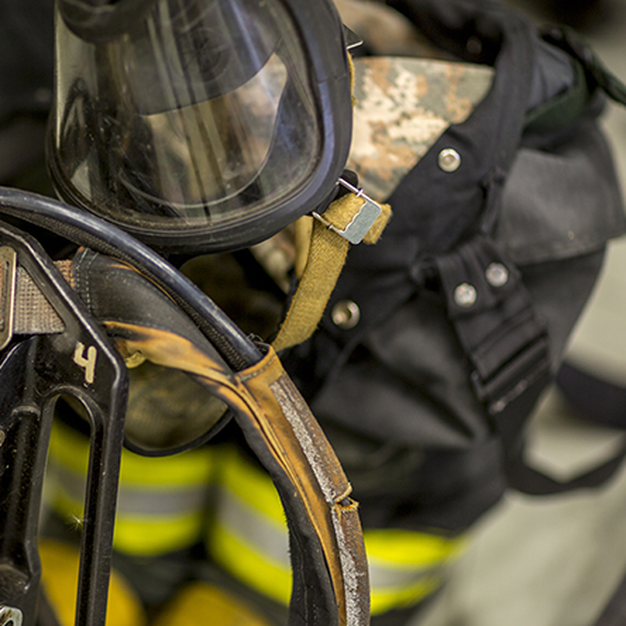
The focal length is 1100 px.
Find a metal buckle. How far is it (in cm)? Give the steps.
Pixel: (358, 219)
Edges: (343, 237), (367, 196)
Apparent span = √((367 - 343)² + (237 - 196)²) = 48 px
Real span ≈ 3.1 cm
Depth = focal length · real span / apparent span = 1100 · 3.1 / 48 = 71.0 cm
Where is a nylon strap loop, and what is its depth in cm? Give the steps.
Pixel: (324, 268)
Edges: (279, 350), (360, 195)
Apparent span = √((360 - 279)² + (350 - 195)²) = 175 px
Real span ≈ 11.6 cm
Depth = focal length · real span / apparent span = 1100 · 11.6 / 175 = 72.9 cm
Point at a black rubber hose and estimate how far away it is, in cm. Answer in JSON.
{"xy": [97, 241], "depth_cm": 64.9}
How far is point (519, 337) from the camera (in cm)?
84.6
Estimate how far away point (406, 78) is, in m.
0.84
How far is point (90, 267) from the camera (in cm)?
66.6
